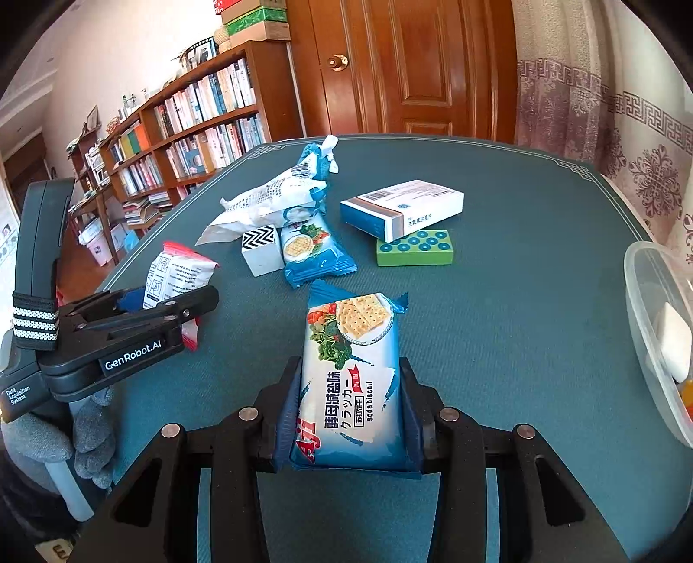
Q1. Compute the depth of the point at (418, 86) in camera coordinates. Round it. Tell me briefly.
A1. About 71cm from the camera.

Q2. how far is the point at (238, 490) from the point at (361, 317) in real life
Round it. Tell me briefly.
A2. Roughly 8cm in a straight line.

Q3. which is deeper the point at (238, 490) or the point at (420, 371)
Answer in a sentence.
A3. The more distant is the point at (420, 371).

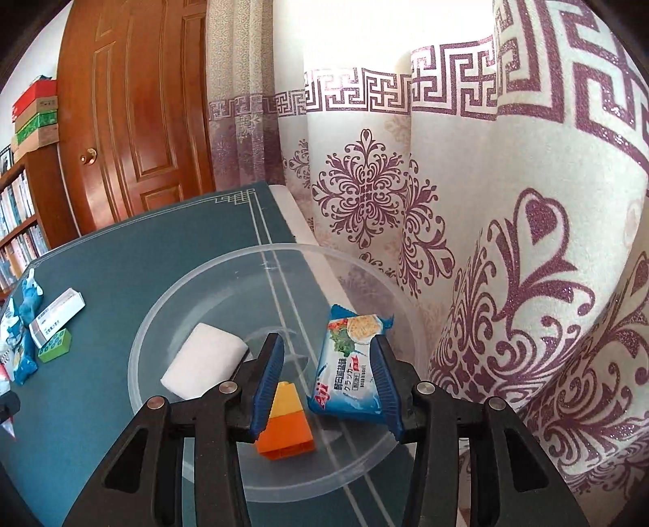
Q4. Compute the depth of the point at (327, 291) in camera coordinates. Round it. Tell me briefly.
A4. About 25cm from the camera.

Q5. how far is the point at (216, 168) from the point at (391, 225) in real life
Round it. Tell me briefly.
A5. Roughly 45cm in a straight line.

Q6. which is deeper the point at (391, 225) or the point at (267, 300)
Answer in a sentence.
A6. The more distant is the point at (391, 225).

